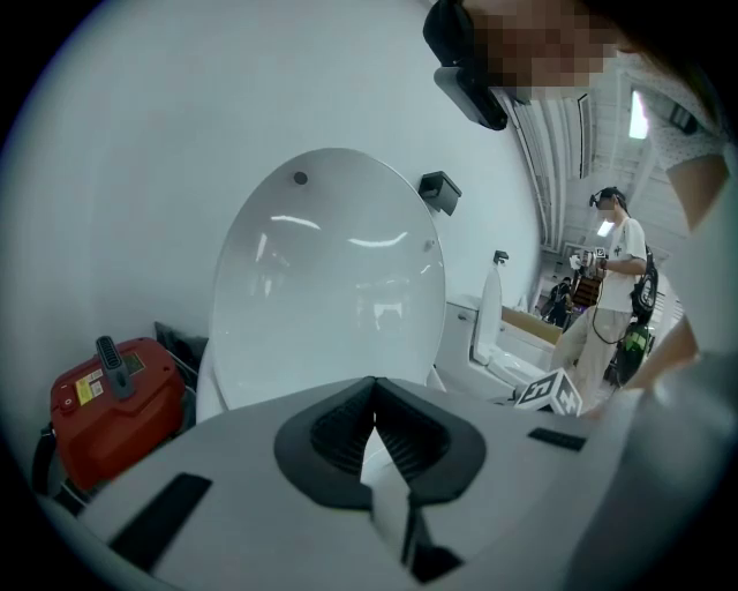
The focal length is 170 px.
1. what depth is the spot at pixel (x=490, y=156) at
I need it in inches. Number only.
36.7
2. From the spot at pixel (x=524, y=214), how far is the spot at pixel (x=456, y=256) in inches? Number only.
71.0
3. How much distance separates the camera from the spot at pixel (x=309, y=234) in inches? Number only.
7.2
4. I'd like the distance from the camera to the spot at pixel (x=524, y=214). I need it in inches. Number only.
65.8
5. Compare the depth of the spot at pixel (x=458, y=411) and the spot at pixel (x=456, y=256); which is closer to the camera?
spot at pixel (x=458, y=411)
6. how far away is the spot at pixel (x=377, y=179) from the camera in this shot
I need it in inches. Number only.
9.1
